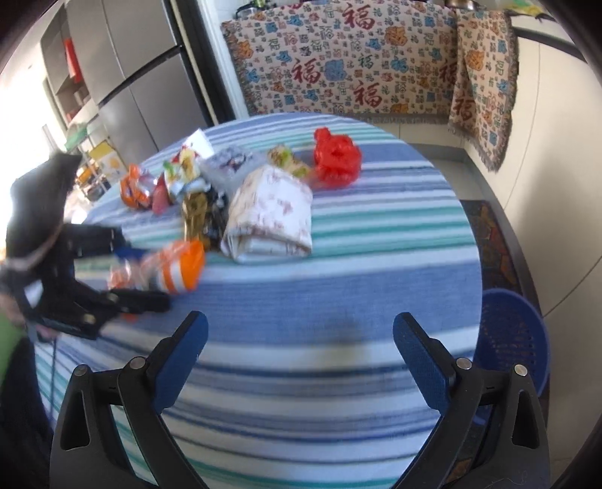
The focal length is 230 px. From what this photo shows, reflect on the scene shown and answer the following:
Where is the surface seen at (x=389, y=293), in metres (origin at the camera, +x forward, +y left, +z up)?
(0.149, -0.063, -0.031)

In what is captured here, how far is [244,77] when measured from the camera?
2.586 feet

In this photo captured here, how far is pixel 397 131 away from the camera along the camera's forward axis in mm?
892

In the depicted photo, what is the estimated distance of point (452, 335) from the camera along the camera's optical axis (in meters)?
0.12

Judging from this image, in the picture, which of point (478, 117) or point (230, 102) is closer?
point (478, 117)

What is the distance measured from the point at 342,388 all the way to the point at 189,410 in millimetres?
105

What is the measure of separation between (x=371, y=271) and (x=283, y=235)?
6.8cm

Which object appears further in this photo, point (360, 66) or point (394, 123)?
point (394, 123)

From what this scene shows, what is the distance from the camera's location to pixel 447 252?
0.520 ft

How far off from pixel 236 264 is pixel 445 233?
0.18 meters

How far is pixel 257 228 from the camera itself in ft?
0.51

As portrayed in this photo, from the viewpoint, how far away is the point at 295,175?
0.731ft

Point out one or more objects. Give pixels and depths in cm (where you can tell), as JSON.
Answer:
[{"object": "table", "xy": [339, 301], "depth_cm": 15.4}, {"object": "patterned cloth", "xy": [358, 64], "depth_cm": 67.7}, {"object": "blue basket", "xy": [512, 339]}]

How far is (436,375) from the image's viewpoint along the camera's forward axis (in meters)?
0.06

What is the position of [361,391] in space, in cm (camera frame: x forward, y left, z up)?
(11.4, -3.7, -8.4)

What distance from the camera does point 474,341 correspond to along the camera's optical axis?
11.4cm

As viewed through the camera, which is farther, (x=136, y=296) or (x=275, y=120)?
(x=275, y=120)

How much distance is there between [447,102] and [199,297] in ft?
3.66
